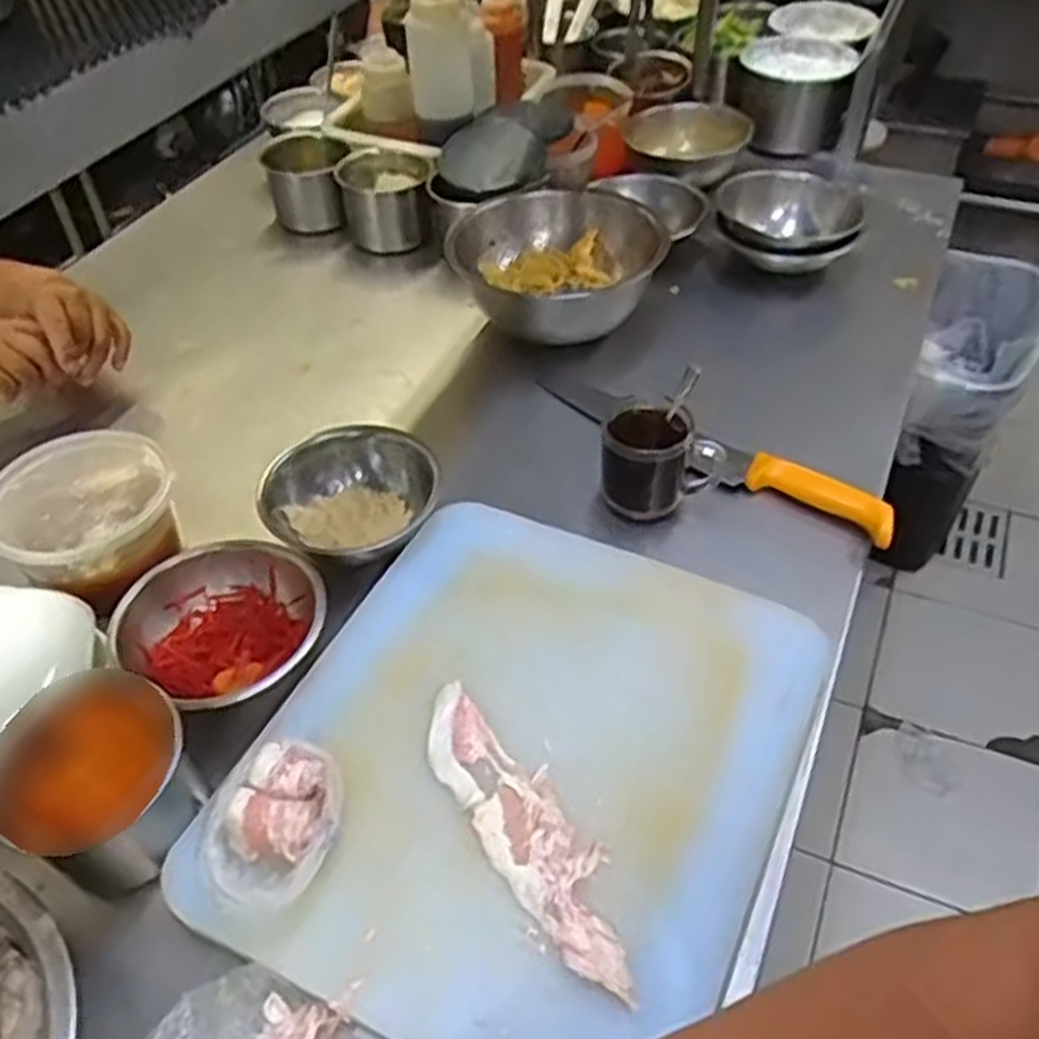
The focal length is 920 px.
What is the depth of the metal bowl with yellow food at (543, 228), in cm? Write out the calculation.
Opposite edges: (443, 247), (670, 247)
Real size: about 25.5 cm
Size in the image = 670 - 443 = 227 px
Depth = focal length * real size / size in the image = 920 * 25.5 / 227 = 103.3 cm
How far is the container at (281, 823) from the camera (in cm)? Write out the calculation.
Opposite edges: (273, 740), (272, 908)
Real size: about 10.6 cm
Size in the image = sqrt((273 - 272)^2 + (908 - 740)^2) = 168 px
Depth = focal length * real size / size in the image = 920 * 10.6 / 168 = 58.0 cm
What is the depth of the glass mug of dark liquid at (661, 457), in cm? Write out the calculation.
Opposite edges: (600, 461), (721, 461)
Real size: about 10.7 cm
Size in the image = 721 - 600 = 121 px
Depth = focal length * real size / size in the image = 920 * 10.7 / 121 = 81.4 cm
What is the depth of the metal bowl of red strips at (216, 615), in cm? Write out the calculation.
Opposite edges: (108, 625), (323, 625)
Real size: about 16.6 cm
Size in the image = 323 - 108 = 215 px
Depth = focal length * real size / size in the image = 920 * 16.6 / 215 = 71.0 cm
